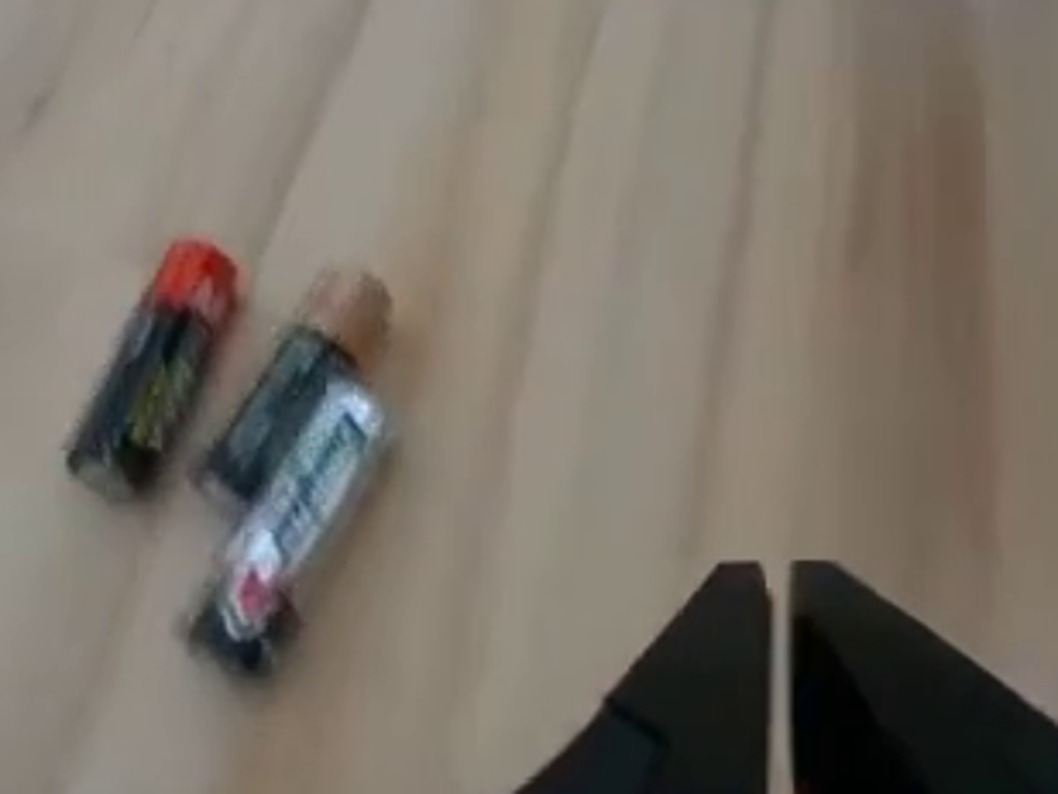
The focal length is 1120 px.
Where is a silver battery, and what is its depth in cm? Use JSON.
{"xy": [249, 616], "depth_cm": 16.8}
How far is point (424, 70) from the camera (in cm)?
25.4
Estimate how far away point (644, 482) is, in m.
0.19
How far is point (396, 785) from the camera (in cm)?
16.6
